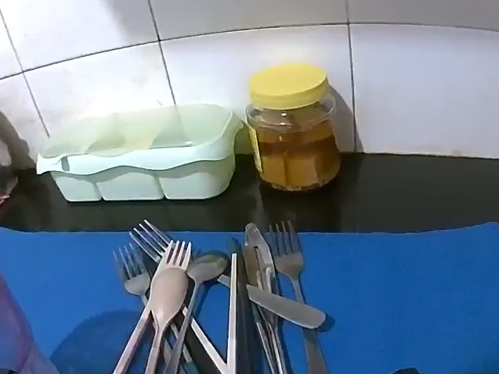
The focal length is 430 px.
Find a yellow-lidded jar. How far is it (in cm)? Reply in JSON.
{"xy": [290, 112], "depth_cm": 36.7}
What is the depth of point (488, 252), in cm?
29.8
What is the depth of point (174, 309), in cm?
32.4
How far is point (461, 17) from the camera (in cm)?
31.9
